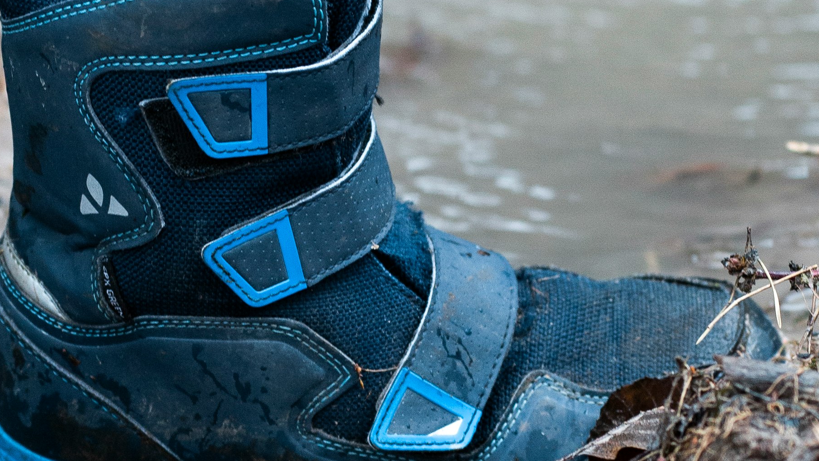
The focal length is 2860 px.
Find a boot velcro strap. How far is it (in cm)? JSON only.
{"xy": [452, 351], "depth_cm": 84.9}
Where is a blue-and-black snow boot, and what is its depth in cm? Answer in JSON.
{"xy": [269, 252], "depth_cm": 83.2}
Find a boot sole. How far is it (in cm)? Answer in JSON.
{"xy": [15, 451], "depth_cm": 86.5}
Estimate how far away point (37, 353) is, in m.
0.85
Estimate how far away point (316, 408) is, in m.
0.84
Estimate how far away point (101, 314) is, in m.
0.84
